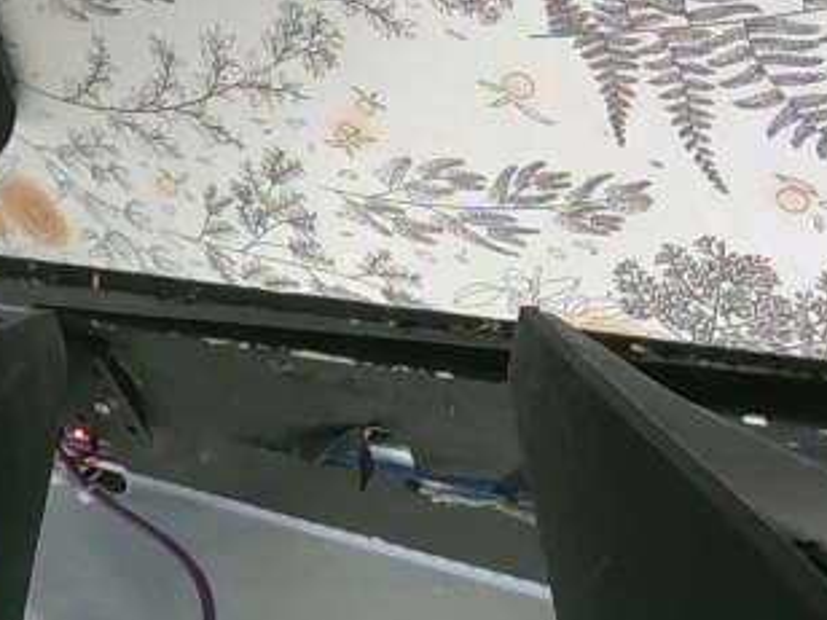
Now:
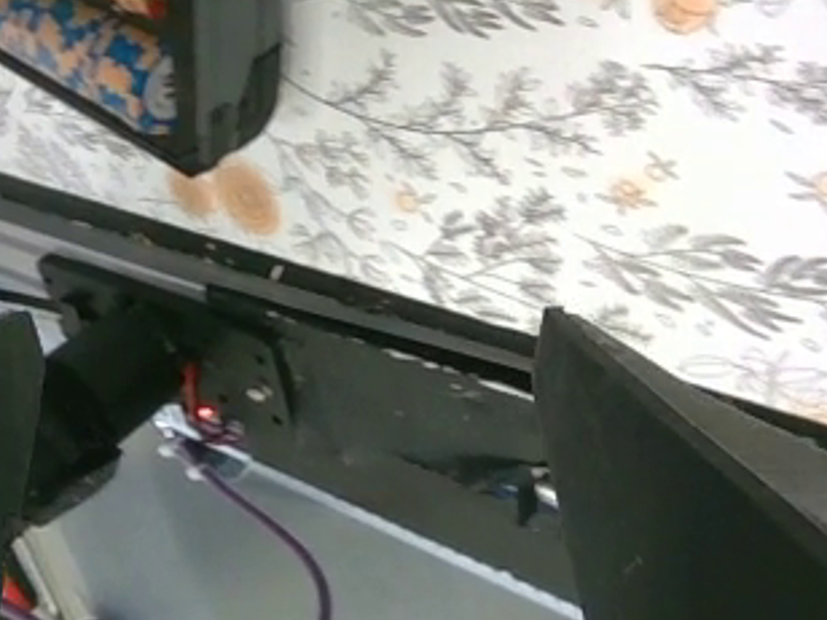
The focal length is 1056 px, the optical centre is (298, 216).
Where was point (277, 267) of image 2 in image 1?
[94, 275]
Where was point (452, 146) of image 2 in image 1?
[184, 119]
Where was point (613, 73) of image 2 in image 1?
[294, 13]
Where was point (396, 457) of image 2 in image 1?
[245, 444]
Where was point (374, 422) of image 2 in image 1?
[216, 413]
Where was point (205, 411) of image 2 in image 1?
[76, 432]
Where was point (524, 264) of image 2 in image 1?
[287, 226]
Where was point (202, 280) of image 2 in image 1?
[31, 302]
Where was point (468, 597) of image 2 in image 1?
[355, 568]
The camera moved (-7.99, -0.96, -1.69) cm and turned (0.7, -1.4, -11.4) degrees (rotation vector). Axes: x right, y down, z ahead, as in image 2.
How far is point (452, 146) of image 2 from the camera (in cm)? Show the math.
Same point in image 1: (184, 119)
Lens distortion: small
Corrected for the turn = (184, 119) rotated by (-0.7, 1.4, 11.4) degrees = (230, 114)
Shift in x = 230 − 452 = -222 px
Pixels from centre = 230 − 298 = -68 px
Depth = (focal length × move right − pixels from centre × move ahead) / shift = (1056 × (-7.99) − (-68) × (-1.69)) / (-222) = (-8437.44 − 114.92) / (-222) = -8552.36 / (-222) = 38.5 cm
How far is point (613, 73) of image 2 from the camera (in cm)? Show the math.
Same point in image 1: (294, 13)
Lens distortion: small
Corrected for the turn = (294, 13) rotated by (-0.7, 1.4, 11.4) degrees = (358, 32)
Shift in x = 358 − 613 = -255 px
Pixels from centre = 358 − 298 = 60 px
Depth = (focal length × move right − pixels from centre × move ahead) / shift = (1056 × (-7.99) − 60 × (-1.69)) / (-255) = (-8437.44 − (-101.4)) / (-255) = -8336.04 / (-255) = 32.7 cm
